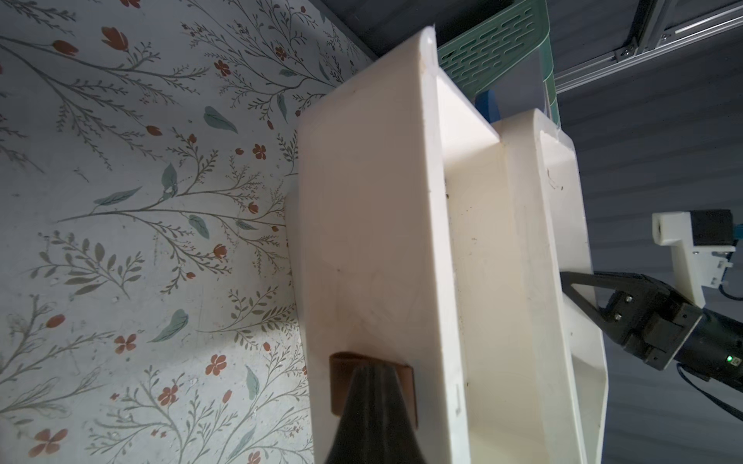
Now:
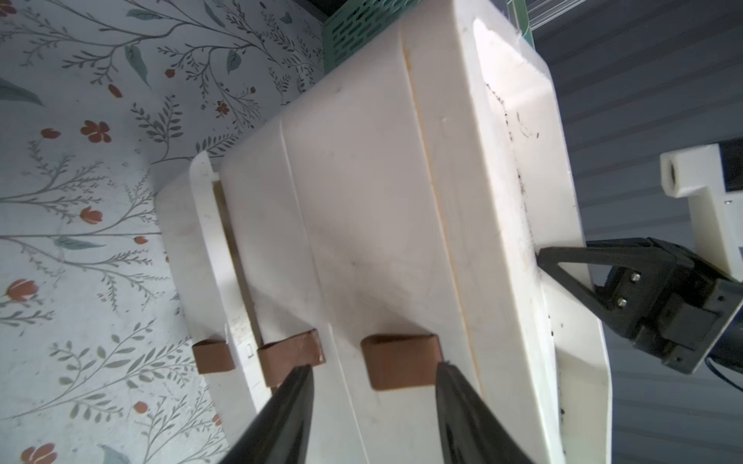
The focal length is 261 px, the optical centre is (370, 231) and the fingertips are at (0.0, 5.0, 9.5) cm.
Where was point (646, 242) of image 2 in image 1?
[639, 276]
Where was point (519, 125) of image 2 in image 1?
[549, 179]
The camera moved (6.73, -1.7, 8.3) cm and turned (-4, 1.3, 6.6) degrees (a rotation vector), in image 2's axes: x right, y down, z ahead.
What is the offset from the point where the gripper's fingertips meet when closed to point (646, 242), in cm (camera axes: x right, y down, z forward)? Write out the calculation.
Same point in image 1: (639, 276)
Lens distortion: small
With the camera's turn undone = (639, 276) rotated by (4, -1.3, -6.6) degrees = (628, 227)
Disparity in x = 628 - 646 = -18 px
Pixels from centre = 628 - 370 = 258 px
Depth = (focal length × move right - pixels from centre × move ahead) / disparity = (261 × 6.73 - 258 × 8.3) / (-18) = (1756.53 - 2141.4) / (-18) = -384.87 / (-18) = 21.4 cm
Right of the camera = (x - centre x) × depth / focal length = (646 - 370) × 21.4 / 261 = 22.6 cm
Down from the camera = (y - centre y) × depth / focal length = (242 - 231) × 21.4 / 261 = 0.9 cm
Offset = (right, down, depth) - fingertips = (22.6, 0.9, 21.4) - (0.0, 5.0, 9.5) = (22.6, -4.1, 11.9) cm
Between the fingers? no
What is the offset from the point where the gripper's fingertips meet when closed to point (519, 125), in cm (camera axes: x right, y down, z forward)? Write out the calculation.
Same point in image 1: (549, 179)
Lens distortion: small
With the camera's turn undone = (549, 179) rotated by (4, -1.3, -6.6) degrees = (536, 141)
Disparity in x = 536 - 519 = 17 px
Pixels from centre = 536 - 370 = 166 px
Depth = (focal length × move right - pixels from centre × move ahead) / disparity = (261 × 6.73 - 166 × 8.3) / 17 = (1756.53 - 1377.8) / 17 = 378.73 / 17 = 22.3 cm
Right of the camera ≈ 12.7 cm
Down from the camera ≈ -8.6 cm
Offset = (right, down, depth) - fingertips = (12.7, -8.6, 22.3) - (0.0, 5.0, 9.5) = (12.7, -13.6, 12.8) cm
Between the fingers? no
